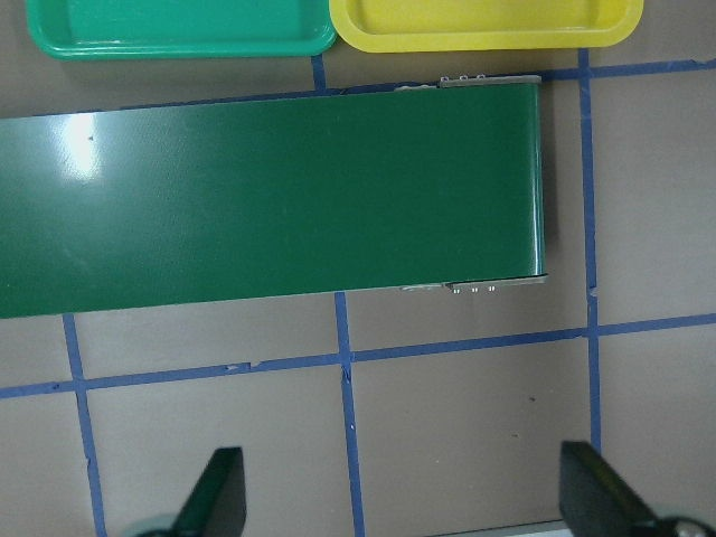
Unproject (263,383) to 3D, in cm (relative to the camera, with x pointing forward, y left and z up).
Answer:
(48.8, 9.1, -10.7)

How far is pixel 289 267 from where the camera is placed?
15.90 inches

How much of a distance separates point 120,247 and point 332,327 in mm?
193

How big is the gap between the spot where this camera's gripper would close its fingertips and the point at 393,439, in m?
0.358

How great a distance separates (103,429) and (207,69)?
342 millimetres

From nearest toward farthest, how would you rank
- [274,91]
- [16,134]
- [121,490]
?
[16,134] < [274,91] < [121,490]

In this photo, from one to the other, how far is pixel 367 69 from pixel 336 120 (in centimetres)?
9.2

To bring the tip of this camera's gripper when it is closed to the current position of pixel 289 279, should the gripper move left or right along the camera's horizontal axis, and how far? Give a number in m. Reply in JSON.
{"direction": "left", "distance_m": 0.067}

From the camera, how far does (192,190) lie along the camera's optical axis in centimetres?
39.5

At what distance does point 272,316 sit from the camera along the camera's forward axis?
0.480 meters

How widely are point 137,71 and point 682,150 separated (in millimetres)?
497

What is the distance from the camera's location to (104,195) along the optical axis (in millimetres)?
393

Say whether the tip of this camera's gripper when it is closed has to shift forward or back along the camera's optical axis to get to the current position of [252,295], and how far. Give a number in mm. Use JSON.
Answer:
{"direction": "forward", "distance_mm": 244}

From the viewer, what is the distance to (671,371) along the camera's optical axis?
1.669 feet

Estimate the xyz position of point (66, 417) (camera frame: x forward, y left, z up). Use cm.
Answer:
(48.3, 27.3, -13.9)

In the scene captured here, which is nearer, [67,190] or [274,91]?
[67,190]

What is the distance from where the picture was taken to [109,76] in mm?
447

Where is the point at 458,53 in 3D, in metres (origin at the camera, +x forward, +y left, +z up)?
(0.460, -0.086, 0.191)

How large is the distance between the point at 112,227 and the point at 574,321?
413 mm

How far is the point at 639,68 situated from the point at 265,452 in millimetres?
496

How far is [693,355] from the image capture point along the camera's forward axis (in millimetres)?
508

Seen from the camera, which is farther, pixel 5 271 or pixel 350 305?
pixel 350 305

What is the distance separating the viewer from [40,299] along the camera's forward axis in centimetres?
39.6

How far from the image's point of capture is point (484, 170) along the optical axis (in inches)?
15.94

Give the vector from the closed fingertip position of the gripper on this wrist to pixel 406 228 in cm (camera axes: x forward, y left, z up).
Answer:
(24.6, -2.4, 8.9)

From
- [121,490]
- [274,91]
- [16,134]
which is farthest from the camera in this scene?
[121,490]

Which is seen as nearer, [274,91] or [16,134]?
[16,134]
